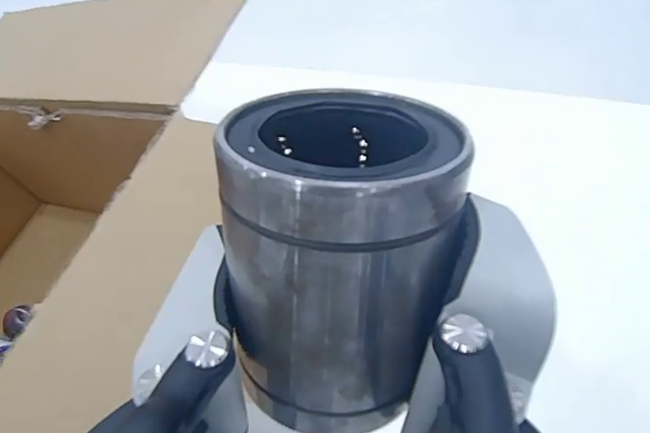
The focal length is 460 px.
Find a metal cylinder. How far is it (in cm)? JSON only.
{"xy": [344, 191], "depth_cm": 7.9}
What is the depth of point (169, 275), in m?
0.225
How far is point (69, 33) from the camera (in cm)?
38.8
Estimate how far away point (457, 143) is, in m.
0.094
